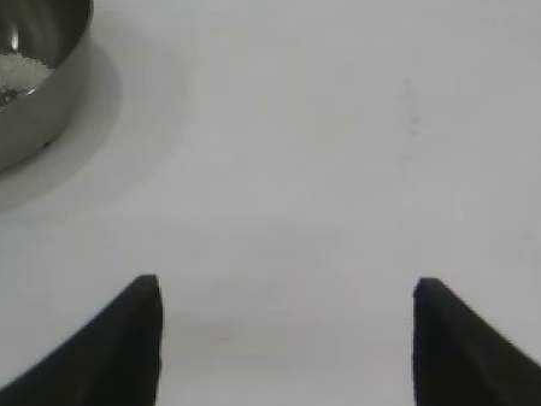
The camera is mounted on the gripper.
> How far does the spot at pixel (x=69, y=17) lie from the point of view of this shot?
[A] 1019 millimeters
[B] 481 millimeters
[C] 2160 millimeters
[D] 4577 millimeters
[B]
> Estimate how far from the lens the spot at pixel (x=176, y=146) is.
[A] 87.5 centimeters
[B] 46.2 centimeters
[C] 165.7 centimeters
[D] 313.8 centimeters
[B]
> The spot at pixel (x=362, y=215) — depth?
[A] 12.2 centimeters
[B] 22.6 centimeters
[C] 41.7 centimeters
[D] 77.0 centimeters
[C]
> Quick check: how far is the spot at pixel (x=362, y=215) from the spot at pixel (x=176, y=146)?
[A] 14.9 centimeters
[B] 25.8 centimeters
[A]
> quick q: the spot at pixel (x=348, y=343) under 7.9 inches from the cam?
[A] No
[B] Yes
[A]
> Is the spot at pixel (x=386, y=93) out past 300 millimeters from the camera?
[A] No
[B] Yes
[B]
